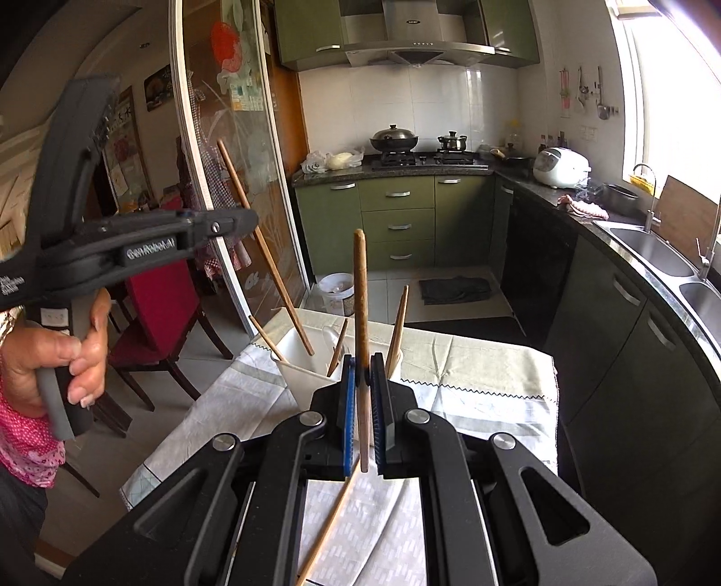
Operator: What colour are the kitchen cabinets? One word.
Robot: Green
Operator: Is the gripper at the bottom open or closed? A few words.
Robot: Closed on an object
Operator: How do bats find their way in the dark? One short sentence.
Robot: Many bats use echolocation, listening for the echoes of their calls.
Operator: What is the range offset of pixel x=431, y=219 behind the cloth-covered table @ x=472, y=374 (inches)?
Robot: That's about 49.2 in.
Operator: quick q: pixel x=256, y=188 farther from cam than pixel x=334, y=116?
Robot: Nope
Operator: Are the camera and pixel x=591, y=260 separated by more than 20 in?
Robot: Yep
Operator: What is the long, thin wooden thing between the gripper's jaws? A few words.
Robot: A wooden chopstick
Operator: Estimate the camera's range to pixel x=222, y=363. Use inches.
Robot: I'd estimate 58.3 in.
